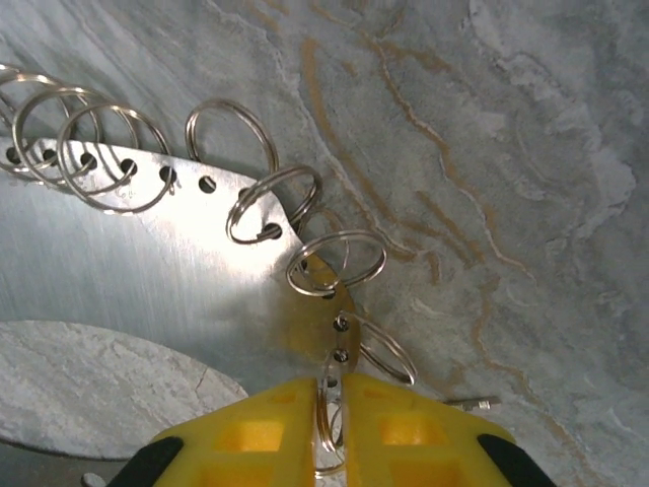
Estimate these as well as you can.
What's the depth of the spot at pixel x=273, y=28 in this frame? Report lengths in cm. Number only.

8.1

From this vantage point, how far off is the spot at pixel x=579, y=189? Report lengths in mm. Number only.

84

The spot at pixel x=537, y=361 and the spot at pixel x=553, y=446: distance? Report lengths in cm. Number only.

2.7

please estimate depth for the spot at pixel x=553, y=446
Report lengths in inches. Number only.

4.1

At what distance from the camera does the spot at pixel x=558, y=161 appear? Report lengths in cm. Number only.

8.3

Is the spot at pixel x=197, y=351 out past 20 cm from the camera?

No.

